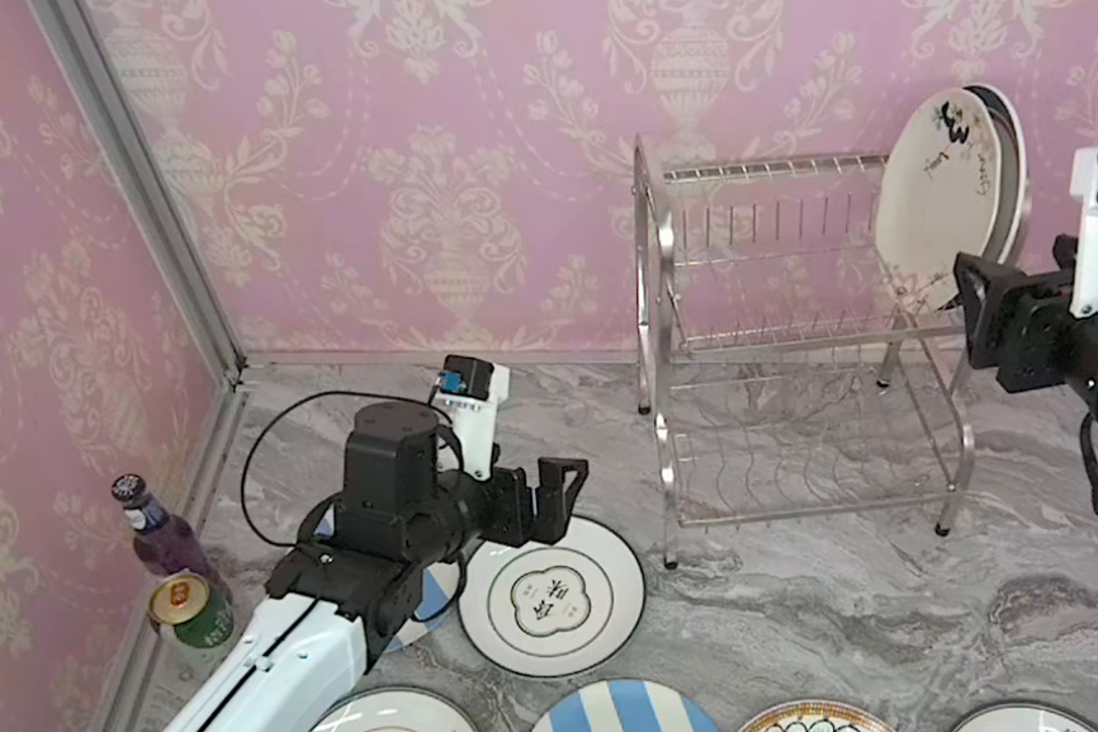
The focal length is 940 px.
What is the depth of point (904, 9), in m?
0.914
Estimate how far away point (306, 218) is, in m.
1.111
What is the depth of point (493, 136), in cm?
102.3
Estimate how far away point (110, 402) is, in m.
1.017
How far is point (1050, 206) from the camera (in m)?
1.094
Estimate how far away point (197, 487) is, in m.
1.164
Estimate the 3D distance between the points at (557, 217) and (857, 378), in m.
0.438
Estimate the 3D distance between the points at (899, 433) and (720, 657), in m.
0.365
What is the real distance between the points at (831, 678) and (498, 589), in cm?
35.9
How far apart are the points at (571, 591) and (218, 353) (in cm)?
59.8
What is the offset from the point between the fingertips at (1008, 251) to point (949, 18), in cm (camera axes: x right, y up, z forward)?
6.0, 29.0, 29.6
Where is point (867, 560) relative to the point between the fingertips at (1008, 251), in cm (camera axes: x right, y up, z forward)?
1.1, -25.4, 41.3
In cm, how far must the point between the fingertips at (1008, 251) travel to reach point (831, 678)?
48.8
